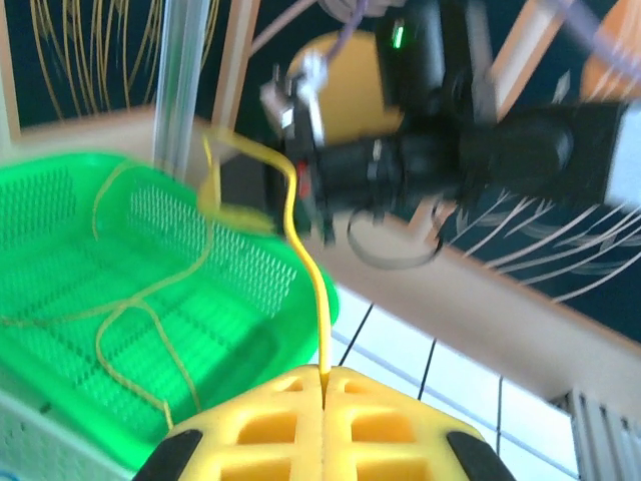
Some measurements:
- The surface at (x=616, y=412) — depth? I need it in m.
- I'd say 0.553 meters.
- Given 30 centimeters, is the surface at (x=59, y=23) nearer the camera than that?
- No
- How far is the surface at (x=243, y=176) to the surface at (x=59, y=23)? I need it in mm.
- About 335 millimeters.
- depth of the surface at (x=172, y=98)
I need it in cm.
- I'd say 61.3 centimeters.
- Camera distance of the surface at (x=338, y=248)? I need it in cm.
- Estimated at 63.4 centimeters.
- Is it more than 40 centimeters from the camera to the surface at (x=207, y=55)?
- Yes
